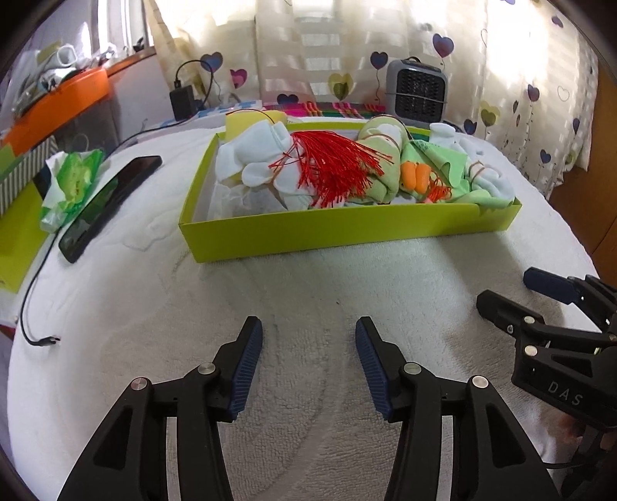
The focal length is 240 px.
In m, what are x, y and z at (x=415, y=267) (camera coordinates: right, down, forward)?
(0.073, 0.004, 0.150)

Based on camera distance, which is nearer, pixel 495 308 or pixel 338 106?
pixel 495 308

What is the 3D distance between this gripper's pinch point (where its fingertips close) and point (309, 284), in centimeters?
2.4

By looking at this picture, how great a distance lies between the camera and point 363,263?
15.2 centimetres

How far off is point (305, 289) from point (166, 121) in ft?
1.566

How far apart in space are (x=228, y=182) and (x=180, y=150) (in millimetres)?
186

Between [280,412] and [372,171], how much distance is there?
15.4 centimetres

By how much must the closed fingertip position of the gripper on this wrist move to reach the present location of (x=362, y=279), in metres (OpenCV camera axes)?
(0.034, -0.024, 0.014)

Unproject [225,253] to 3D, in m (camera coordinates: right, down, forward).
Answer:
(-0.051, -0.005, 0.143)

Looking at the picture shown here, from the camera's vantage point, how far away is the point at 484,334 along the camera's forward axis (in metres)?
0.116

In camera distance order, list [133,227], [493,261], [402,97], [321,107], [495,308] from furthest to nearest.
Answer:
[321,107] → [402,97] → [133,227] → [493,261] → [495,308]

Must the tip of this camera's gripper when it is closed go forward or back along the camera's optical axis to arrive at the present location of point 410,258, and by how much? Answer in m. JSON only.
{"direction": "forward", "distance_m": 0.025}

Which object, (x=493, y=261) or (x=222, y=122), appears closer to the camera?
(x=493, y=261)

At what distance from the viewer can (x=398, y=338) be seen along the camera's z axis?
119 millimetres

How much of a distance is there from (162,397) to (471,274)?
194mm

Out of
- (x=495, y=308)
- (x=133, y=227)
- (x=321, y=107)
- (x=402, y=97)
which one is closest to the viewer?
(x=495, y=308)

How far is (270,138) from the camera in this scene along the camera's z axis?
0.476 feet

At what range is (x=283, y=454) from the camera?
0.081 meters

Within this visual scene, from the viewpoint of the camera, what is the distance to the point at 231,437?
0.086 m

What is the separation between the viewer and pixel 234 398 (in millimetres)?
67

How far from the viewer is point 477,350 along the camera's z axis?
110 mm

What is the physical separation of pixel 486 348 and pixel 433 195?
121 millimetres

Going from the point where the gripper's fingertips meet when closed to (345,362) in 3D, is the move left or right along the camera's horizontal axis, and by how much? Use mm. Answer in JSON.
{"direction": "right", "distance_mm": 20}

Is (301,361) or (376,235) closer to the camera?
(301,361)

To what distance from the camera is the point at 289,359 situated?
113mm

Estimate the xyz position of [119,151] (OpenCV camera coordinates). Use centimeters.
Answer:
(-39.8, -23.4, 34.3)

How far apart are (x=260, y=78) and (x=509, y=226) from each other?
0.504 metres
